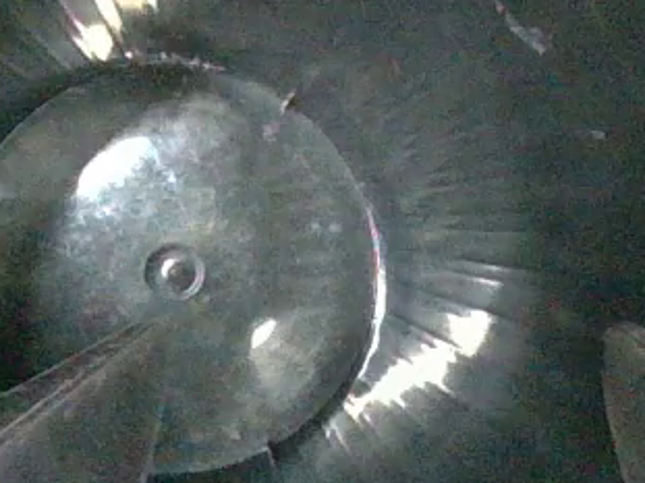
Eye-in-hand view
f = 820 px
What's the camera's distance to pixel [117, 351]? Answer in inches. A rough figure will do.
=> I'd say 5in.
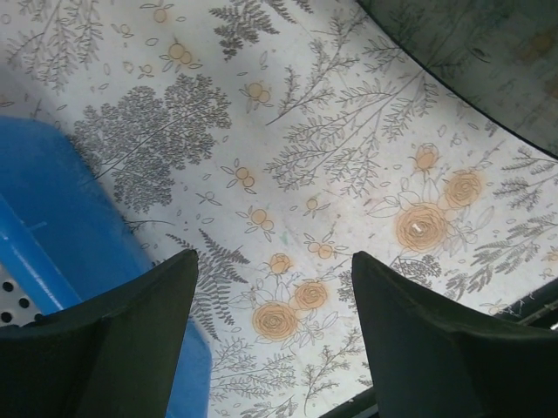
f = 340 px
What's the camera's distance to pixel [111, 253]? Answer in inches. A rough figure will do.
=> I'd say 9in.
